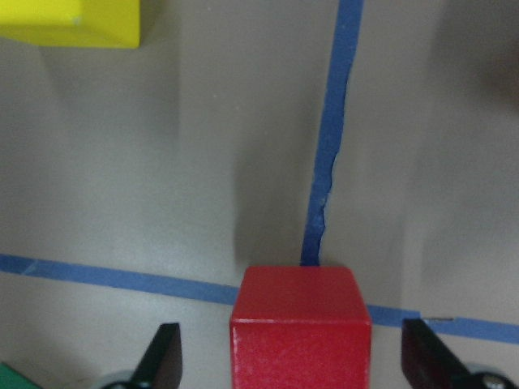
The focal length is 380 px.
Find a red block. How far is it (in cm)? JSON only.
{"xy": [302, 322], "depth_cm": 13.1}
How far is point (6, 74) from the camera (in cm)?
16.9
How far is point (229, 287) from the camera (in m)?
0.18
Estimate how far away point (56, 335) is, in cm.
19.6
